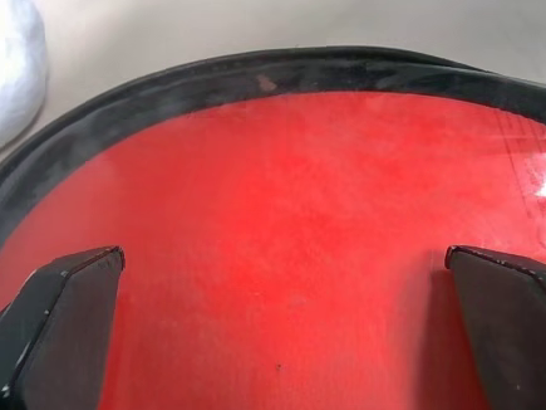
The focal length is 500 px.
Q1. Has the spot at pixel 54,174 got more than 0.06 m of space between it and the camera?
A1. yep

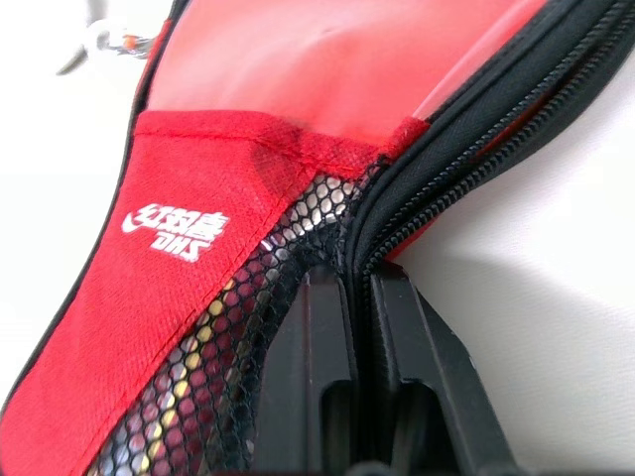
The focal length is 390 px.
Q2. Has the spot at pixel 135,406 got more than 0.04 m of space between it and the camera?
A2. yep

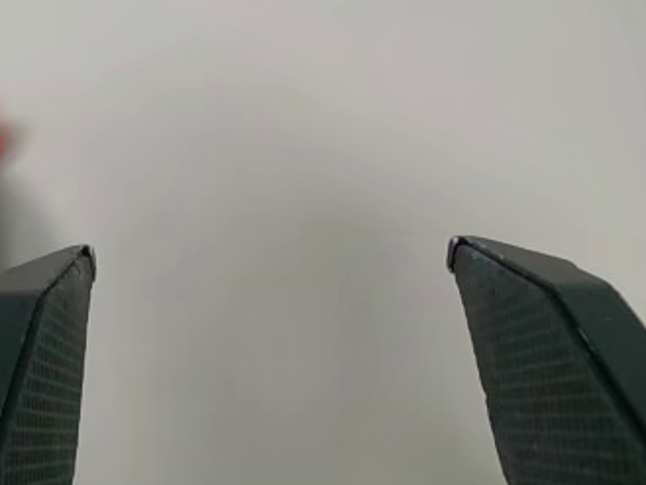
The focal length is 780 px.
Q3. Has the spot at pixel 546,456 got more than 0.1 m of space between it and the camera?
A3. nope

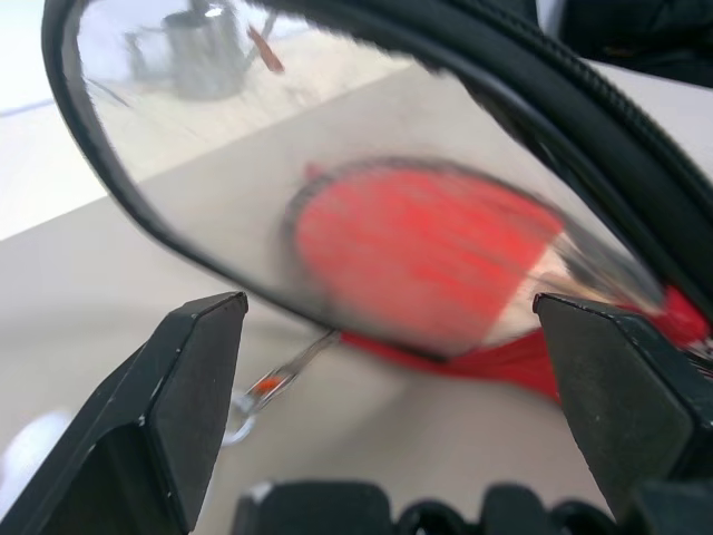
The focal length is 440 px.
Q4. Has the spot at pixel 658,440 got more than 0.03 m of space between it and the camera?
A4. yep

